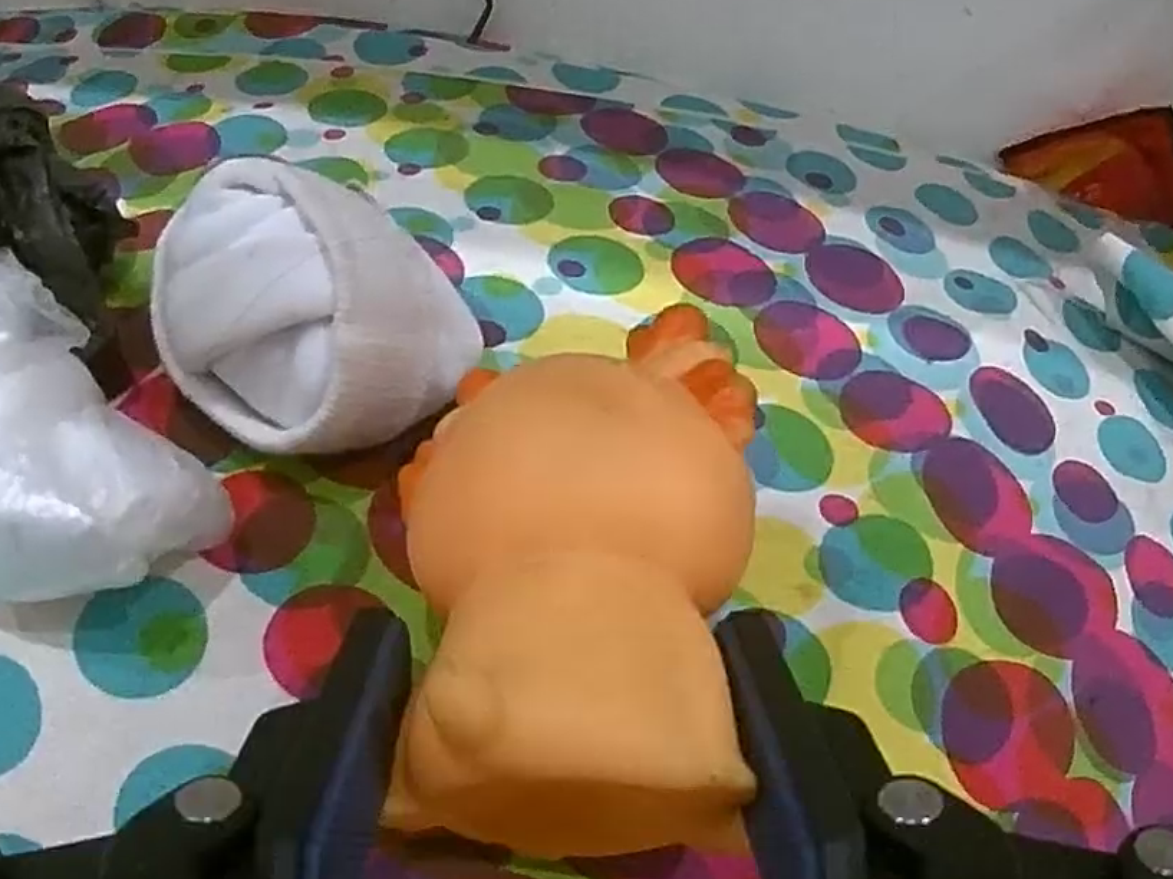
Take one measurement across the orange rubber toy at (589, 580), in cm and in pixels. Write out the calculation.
True span: about 4.5 cm
Edge pixels: (417, 580), (737, 580)
Span in the image = 737 - 417 = 320 px
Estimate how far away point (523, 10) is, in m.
0.298
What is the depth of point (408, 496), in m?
0.136
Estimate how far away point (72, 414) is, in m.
0.128
